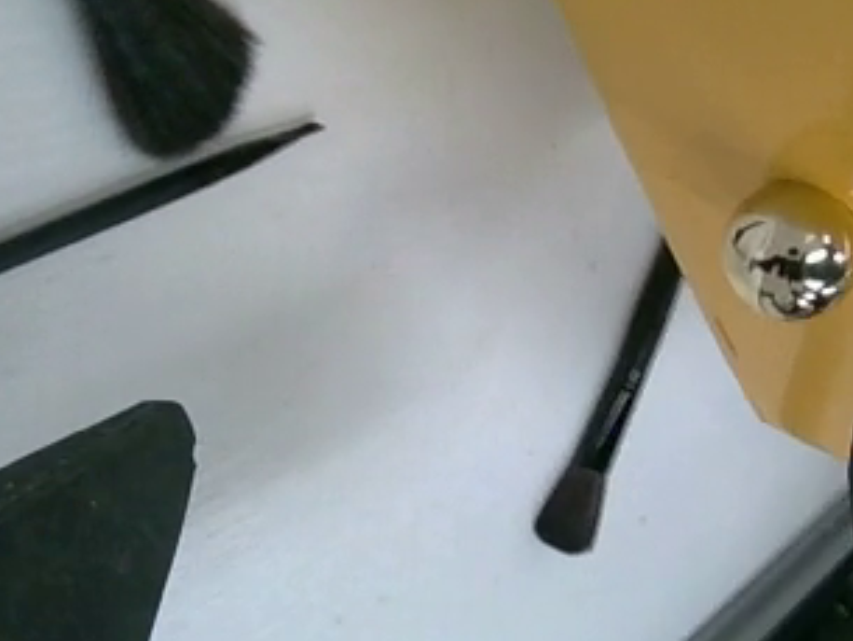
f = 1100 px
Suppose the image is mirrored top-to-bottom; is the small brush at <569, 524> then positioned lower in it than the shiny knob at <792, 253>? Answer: No
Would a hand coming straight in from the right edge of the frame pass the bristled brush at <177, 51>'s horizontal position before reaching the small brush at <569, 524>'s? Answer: No
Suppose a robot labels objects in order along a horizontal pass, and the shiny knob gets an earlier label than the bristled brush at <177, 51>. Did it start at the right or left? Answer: Right
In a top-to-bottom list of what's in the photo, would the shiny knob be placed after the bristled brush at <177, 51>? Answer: Yes
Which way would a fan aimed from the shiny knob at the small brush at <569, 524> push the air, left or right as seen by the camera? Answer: Left
